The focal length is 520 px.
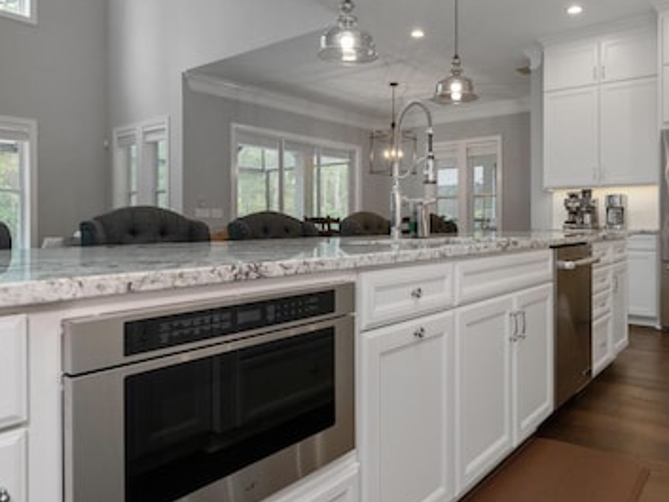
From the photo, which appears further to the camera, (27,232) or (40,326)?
(27,232)

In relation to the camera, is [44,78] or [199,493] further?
[44,78]

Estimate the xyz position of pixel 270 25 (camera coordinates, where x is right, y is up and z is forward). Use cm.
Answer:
(-62, 234, 546)

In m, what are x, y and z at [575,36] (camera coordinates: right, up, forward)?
(2.37, 2.10, 4.72)

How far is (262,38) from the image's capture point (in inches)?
219

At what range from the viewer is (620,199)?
178 inches

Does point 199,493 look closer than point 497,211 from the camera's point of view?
Yes

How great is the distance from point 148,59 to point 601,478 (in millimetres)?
7012

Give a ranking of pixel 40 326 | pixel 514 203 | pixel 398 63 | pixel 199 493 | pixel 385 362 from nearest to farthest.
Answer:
pixel 40 326
pixel 199 493
pixel 385 362
pixel 398 63
pixel 514 203

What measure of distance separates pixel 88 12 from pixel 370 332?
7.71m

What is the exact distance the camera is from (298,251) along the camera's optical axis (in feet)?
4.60

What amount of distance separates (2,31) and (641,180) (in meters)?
7.10

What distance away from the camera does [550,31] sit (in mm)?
4773

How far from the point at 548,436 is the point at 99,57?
7519mm

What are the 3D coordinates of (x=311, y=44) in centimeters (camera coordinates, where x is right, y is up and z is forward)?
(-19, 215, 542)

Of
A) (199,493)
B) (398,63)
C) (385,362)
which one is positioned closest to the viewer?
(199,493)

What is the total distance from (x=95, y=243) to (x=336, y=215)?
22.1 ft

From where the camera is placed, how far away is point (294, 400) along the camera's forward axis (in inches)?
42.2

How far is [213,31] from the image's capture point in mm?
6175

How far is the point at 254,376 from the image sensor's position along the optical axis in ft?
3.26

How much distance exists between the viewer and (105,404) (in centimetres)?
80

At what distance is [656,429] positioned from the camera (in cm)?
216

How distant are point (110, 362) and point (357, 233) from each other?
2580 mm
